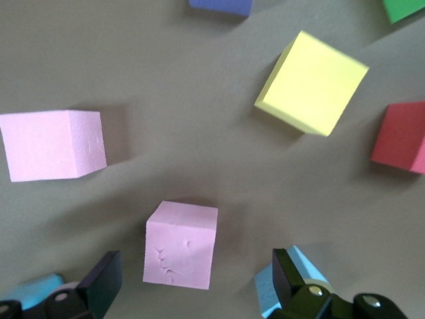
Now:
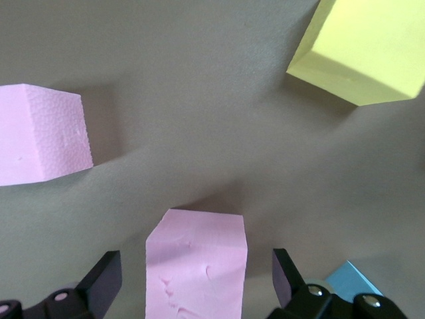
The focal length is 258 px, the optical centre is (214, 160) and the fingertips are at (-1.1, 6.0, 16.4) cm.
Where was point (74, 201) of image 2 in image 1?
[90, 191]
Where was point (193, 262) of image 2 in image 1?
[178, 238]
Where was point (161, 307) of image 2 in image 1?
[155, 268]
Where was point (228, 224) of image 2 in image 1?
[206, 214]
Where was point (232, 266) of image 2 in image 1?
[205, 241]
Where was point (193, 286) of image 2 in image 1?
[178, 255]
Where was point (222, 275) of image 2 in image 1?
[197, 248]
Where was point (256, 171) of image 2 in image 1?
[229, 175]
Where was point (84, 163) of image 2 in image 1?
[100, 163]
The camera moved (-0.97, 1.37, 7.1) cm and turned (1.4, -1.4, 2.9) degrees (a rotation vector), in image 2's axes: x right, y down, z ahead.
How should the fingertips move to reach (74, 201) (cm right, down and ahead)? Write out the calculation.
In image 1: (90, 191)
Lens distortion: small
With the camera's turn undone = (90, 191) rotated by (-1.4, 1.4, -2.9) degrees = (99, 203)
Shift in x = 99 - 74 = 25 px
Pixels from centre = 99 - 214 = -115 px
Depth = (focal length · move right - pixels from centre · move ahead) / shift = (258 · (-0.97) - (-115) · 7.1) / 25 = (-250.26 - (-816.5)) / 25 = 566.24 / 25 = 22.6 cm
Right of the camera = (x - centre x) · depth / focal length = (74 - 214) · 22.6 / 258 = -12.3 cm
Down from the camera = (y - centre y) · depth / focal length = (201 - 160) · 22.6 / 258 = 3.6 cm
From the fingertips = (right, down, depth) - fingertips = (-12.3, 3.6, 22.6) - (-1.1, 6.0, 16.4) = (-11.2, -2.4, 6.2) cm
Between the fingers? no
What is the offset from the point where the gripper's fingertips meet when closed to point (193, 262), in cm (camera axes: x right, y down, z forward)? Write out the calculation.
In image 1: (178, 238)
Lens distortion: small
With the camera's turn undone = (178, 238) rotated by (-1.4, 1.4, -2.9) degrees = (188, 246)
Shift in y = 246 - 262 = -16 px
Pixels from centre = 246 - 160 = 86 px
Depth = (focal length · move down - pixels from centre · move ahead) / shift = (258 · 1.37 - 86 · 7.1) / (-16) = (353.46 - 610.6) / (-16) = -257.14 / (-16) = 16.1 cm
Right of the camera = (x - centre x) · depth / focal length = (193 - 214) · 16.1 / 258 = -1.3 cm
Down from the camera = (y - centre y) · depth / focal length = (262 - 160) · 16.1 / 258 = 6.4 cm
From the fingertips = (right, down, depth) - fingertips = (-1.3, 6.4, 16.1) - (-1.1, 6.0, 16.4) = (-0.2, 0.4, -0.3) cm
Between the fingers? yes
